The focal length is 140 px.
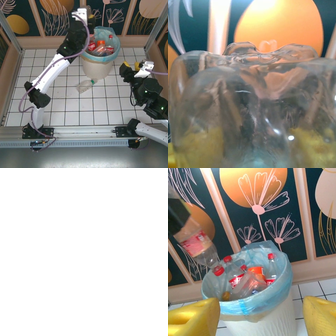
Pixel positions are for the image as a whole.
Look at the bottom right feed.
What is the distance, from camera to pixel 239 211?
0.61 metres

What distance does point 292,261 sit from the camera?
693mm

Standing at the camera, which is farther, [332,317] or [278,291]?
[278,291]

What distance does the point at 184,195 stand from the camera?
2.014 feet

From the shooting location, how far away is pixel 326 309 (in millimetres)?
68

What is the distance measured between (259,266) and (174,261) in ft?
1.85

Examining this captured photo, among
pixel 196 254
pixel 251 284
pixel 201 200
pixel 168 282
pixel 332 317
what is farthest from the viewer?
pixel 168 282

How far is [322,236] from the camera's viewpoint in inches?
24.29

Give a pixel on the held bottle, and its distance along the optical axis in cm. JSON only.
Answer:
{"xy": [198, 247], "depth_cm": 32.5}

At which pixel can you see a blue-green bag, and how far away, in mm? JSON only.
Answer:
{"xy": [251, 306], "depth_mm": 296}

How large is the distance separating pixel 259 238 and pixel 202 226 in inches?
10.98

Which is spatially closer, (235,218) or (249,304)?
(249,304)

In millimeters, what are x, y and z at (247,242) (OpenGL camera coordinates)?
(-19, 48, -676)

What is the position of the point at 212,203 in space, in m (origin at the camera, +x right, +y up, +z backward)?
(-0.174, 0.211, -0.615)

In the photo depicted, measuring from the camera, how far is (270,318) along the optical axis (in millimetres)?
341

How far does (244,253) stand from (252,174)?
31.2cm

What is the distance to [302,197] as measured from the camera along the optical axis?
0.55m

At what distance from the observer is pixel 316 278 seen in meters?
0.70

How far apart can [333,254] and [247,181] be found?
20.21 inches
